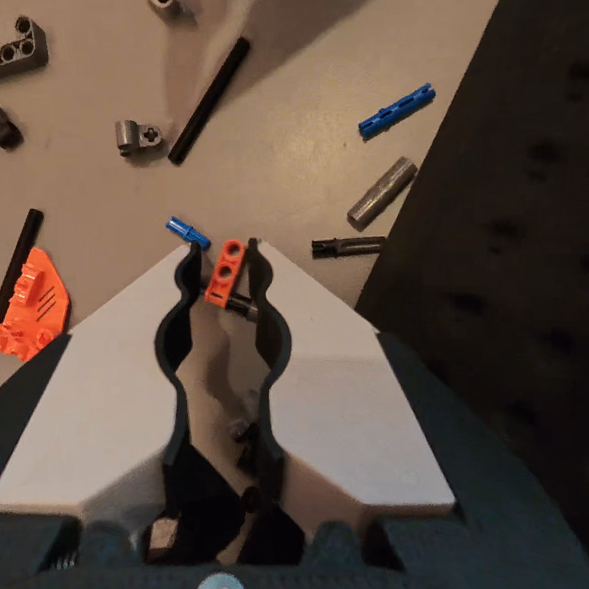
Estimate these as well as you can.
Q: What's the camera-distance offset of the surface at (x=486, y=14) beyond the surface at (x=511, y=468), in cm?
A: 7.5 cm
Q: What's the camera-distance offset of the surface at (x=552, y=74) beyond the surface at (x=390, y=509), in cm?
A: 6.4 cm
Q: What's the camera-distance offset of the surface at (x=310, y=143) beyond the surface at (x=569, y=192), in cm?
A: 2.3 cm
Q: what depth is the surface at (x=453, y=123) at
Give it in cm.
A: 13.9 cm
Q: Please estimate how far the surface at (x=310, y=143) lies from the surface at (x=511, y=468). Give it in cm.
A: 11.3 cm
